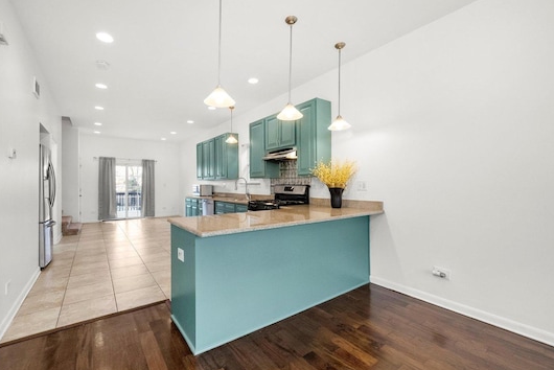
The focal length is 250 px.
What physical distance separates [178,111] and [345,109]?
3.68 metres

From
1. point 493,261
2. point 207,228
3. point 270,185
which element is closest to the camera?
point 207,228

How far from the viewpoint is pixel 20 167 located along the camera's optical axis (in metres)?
2.19

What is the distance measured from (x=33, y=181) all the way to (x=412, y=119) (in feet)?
14.6

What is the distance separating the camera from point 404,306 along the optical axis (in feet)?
8.42

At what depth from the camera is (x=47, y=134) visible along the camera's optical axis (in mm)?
3568

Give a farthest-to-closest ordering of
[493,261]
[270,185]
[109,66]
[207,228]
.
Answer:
[270,185] → [109,66] → [493,261] → [207,228]

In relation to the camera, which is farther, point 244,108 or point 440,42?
point 244,108

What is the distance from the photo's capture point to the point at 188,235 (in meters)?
1.77

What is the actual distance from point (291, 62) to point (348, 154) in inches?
56.3

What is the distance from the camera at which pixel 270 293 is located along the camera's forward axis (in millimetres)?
2122

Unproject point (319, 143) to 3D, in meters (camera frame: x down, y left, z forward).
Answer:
(-0.57, -0.55, 3.46)

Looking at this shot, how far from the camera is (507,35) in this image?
2258mm

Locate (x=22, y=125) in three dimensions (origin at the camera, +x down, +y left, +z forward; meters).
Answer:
(-0.61, 2.63, 2.28)

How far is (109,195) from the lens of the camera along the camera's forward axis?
25.0 ft

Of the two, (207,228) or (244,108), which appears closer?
(207,228)

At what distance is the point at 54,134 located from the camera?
4.32 metres

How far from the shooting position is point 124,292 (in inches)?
102

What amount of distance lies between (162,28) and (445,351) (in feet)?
12.4

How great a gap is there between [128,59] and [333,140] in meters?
2.94

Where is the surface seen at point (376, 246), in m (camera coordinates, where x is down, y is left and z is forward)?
(0.74, -1.18, 3.11)

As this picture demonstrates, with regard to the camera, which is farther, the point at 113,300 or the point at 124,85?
the point at 124,85

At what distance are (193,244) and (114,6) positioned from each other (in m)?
2.26
